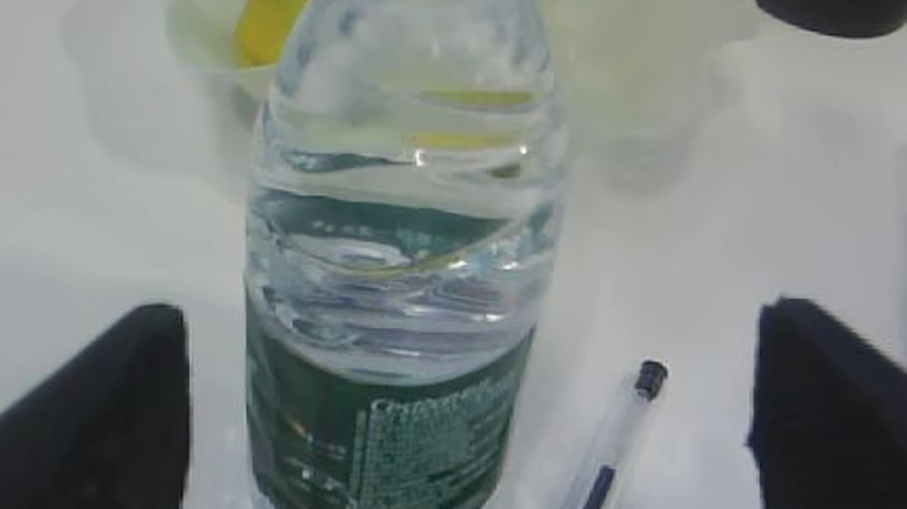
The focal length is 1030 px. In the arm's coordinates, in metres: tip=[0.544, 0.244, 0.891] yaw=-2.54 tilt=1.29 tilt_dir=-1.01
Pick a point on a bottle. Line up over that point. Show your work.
Bottle: pixel (407, 152)
Going straight down, the gripper lands: below the picture
Gap right in the picture: about -0.009 m
Gap up in the picture: about 0.049 m
Picture right, in the arm's axes = (cos(yaw), sin(yaw)) = (cos(-2.54), sin(-2.54)) = (-0.824, -0.566)
Picture up, in the arm's axes = (-sin(yaw), cos(yaw)) = (0.566, -0.824)
Move = gap right * picture right + gap up * picture up = -0.009 * (-0.824, -0.566) + 0.049 * (0.566, -0.824) = (0.035, -0.035) m
Target = tip + move = (0.544, 0.244) + (0.035, -0.035) = (0.579, 0.209) m
Distance to move = sqrt(0.035^2 + (-0.035)^2) = 0.049 m
Lined up before the move (within 0.02 m)? 0.049 >= 0.02, so no
